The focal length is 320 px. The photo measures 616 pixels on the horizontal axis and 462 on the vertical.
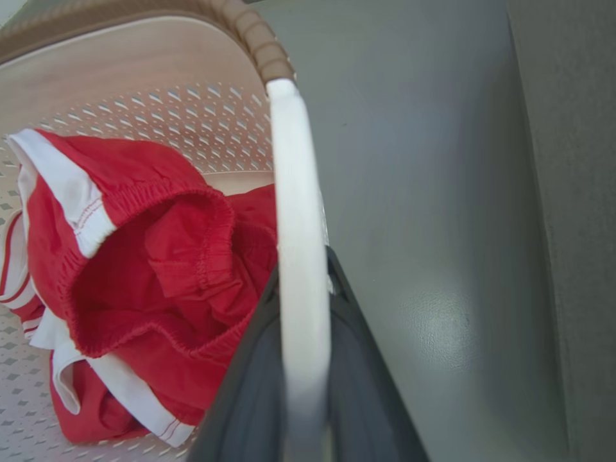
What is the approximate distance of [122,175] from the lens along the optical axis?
0.14 metres

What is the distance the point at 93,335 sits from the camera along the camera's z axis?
15.8 cm

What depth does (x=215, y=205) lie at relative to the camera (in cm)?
16.0

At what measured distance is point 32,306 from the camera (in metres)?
0.23

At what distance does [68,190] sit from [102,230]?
0.089 ft

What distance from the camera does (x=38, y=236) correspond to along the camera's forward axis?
6.06 inches

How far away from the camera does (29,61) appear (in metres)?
0.15

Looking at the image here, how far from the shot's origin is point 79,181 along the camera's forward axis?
0.450 feet

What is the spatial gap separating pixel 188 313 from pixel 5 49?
163mm

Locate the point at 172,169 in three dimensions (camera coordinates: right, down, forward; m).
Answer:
(-0.069, -0.031, 0.156)

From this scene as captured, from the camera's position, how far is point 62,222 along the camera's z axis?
0.469 ft

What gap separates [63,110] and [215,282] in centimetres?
14.7

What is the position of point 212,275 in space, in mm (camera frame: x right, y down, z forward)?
(-47, 22, 153)

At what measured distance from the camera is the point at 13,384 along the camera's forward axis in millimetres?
221

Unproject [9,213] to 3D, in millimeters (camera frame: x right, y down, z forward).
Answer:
(-241, -14, 236)
